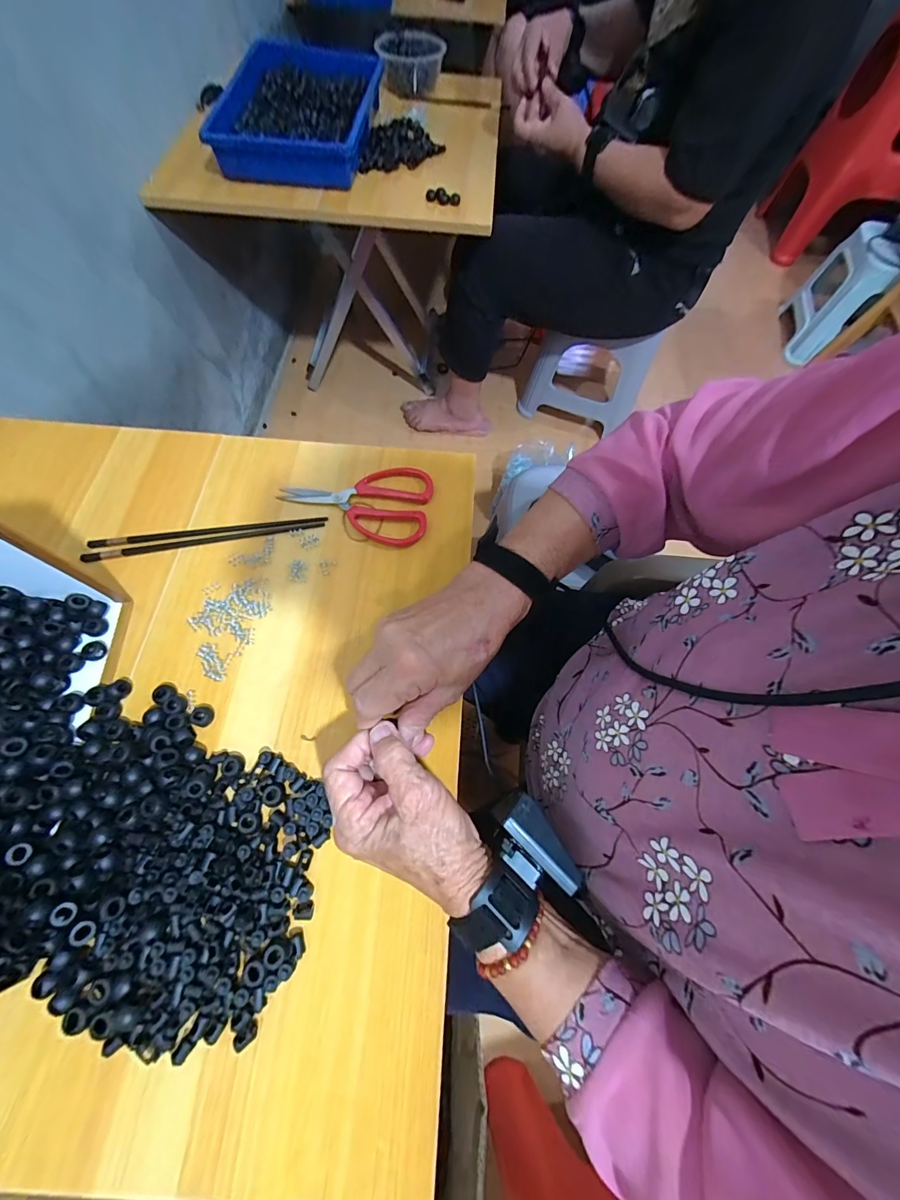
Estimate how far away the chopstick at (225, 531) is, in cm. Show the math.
Opposite edges: (86, 546), (326, 522)
Actual size: about 25.2 cm
Apparent size = sqrt((326 - 86)^2 + (546 - 522)^2) = 241 px
Focal length: about 410 px
Depth = focal length * actual size / apparent size = 410 * 25.2 / 241 = 42.9 cm
